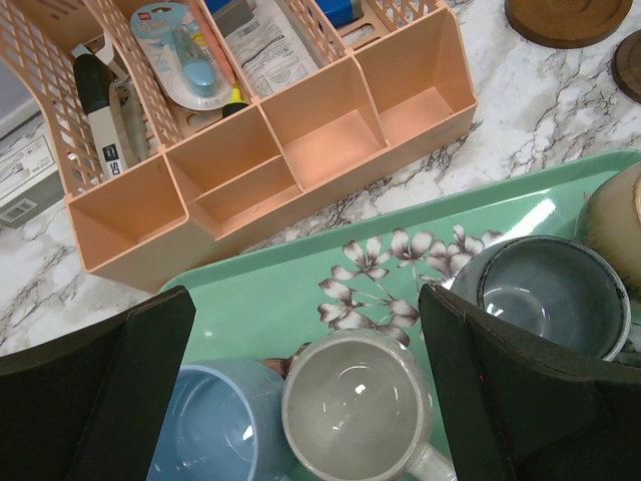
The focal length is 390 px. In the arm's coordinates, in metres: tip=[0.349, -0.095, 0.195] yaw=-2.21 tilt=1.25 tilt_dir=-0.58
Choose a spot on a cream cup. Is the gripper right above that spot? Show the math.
Cream cup: at (355, 407)
Going straight down, the gripper lands at: (338, 332)
Gap right in the picture ~ 0.001 m
Gap up in the picture ~ -0.044 m
Picture right, in the arm's axes = (cos(yaw), sin(yaw)) = (cos(-2.21), sin(-2.21)) = (-0.597, -0.803)
Picture up, in the arm's axes = (-sin(yaw), cos(yaw)) = (0.803, -0.597)
Move = gap right * picture right + gap up * picture up = 0.001 * (-0.597, -0.803) + (-0.044) * (0.803, -0.597) = (-0.036, 0.025) m
Target = tip + move = (0.349, -0.095) + (-0.036, 0.025) = (0.313, -0.070) m
Distance to move = sqrt((-0.036)**2 + 0.025**2) = 0.044 m
Lined up (within 0.02 m)? 0.044 >= 0.02, so no
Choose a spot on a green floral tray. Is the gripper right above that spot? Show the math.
Green floral tray: at (299, 271)
Going straight down, the gripper lands at: (338, 332)
Gap right in the picture ~ -0.041 m
Gap up in the picture ~ 0.065 m
Picture right, in the arm's axes = (cos(yaw), sin(yaw)) = (cos(-2.21), sin(-2.21)) = (-0.597, -0.803)
Picture up, in the arm's axes = (-sin(yaw), cos(yaw)) = (0.803, -0.597)
Move = gap right * picture right + gap up * picture up = -0.041 * (-0.597, -0.803) + 0.065 * (0.803, -0.597) = (0.077, -0.006) m
Target = tip + move = (0.349, -0.095) + (0.077, -0.006) = (0.426, -0.101) m
Distance to move = sqrt(0.077**2 + (-0.006)**2) = 0.077 m
Lined up (within 0.02 m)? 0.077 >= 0.02, so no
